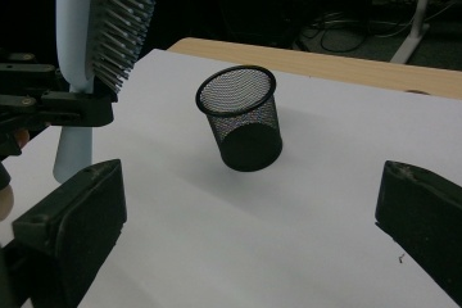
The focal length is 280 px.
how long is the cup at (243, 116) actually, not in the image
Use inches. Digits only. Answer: 5.0
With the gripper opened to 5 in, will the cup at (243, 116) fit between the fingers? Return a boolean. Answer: true
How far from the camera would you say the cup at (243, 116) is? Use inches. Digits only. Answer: 11.1
